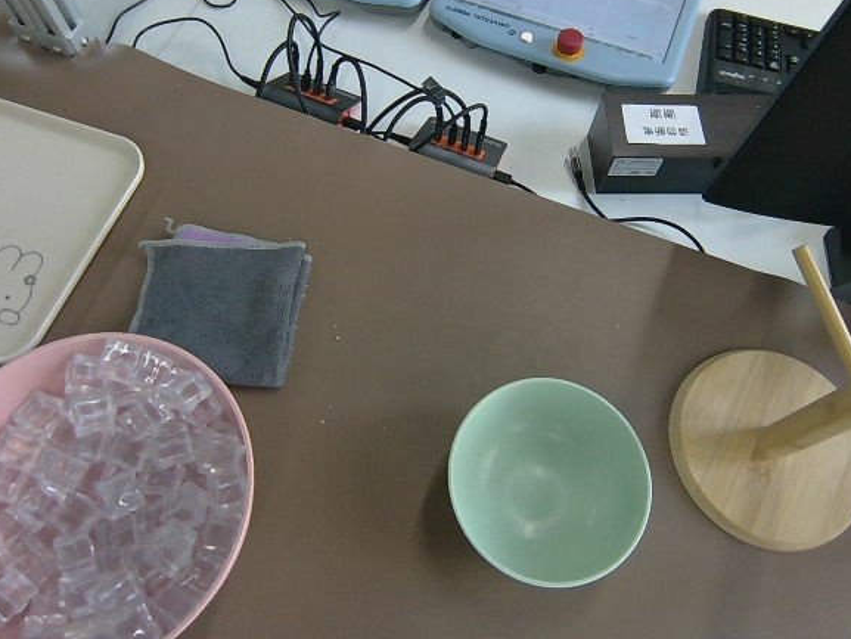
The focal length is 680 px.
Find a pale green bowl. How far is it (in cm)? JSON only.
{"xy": [549, 465], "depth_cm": 49.3}
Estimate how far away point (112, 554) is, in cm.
42.2
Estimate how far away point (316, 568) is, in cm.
47.0
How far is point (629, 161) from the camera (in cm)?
68.7
